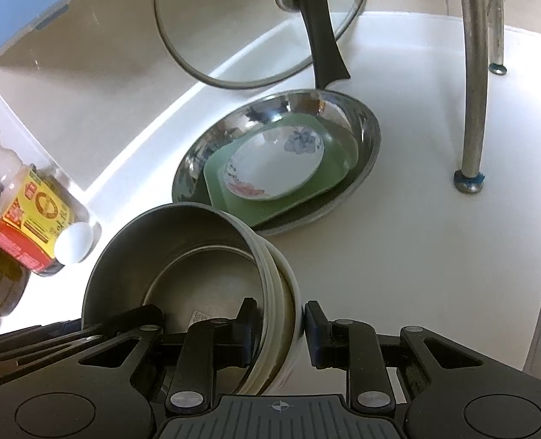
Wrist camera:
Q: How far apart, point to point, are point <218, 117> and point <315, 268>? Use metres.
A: Taking depth into account, point <218, 117> and point <315, 268> are 0.300 m apart.
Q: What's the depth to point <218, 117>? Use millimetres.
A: Measured from the camera, point <218, 117> is 452 mm away.
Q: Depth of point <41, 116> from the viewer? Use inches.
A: Point <41, 116> lies at roughly 10.9 in from the camera.
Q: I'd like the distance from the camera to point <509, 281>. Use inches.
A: Point <509, 281> lies at roughly 7.2 in from the camera.
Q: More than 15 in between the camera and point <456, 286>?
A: No
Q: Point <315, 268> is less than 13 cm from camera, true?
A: No
